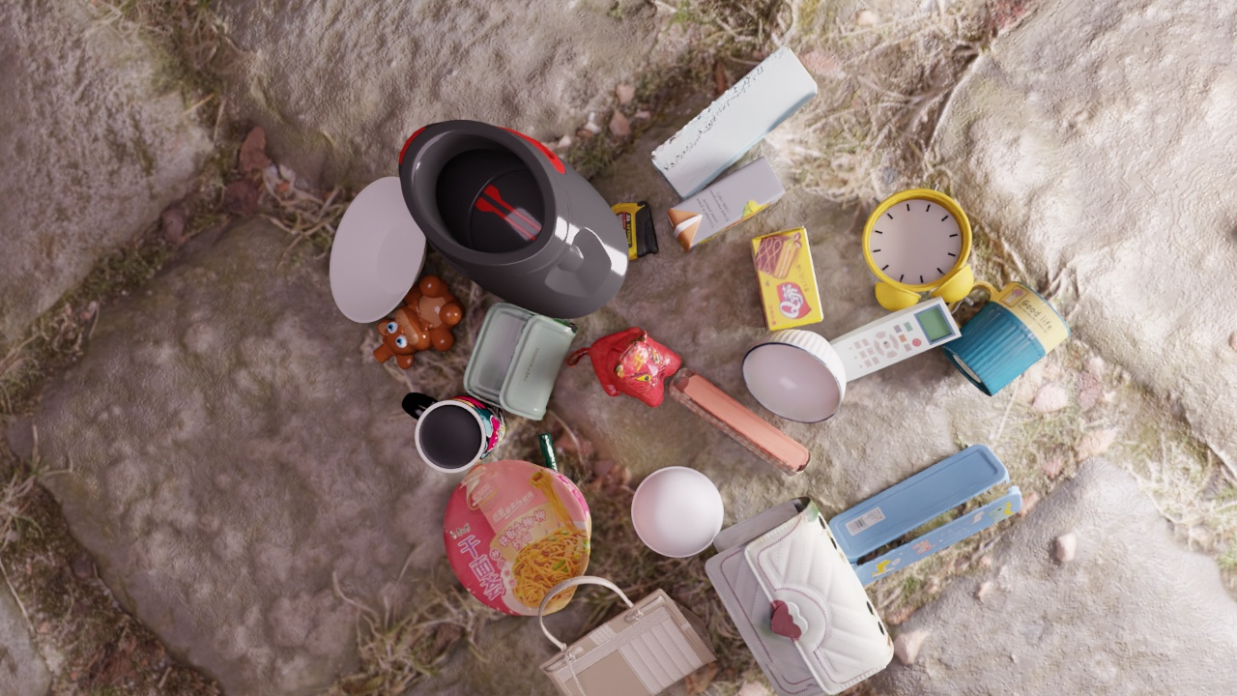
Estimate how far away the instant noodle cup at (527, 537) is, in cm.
103.3
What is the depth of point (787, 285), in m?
0.968
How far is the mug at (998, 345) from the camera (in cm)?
98.8
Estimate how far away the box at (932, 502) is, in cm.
102.3
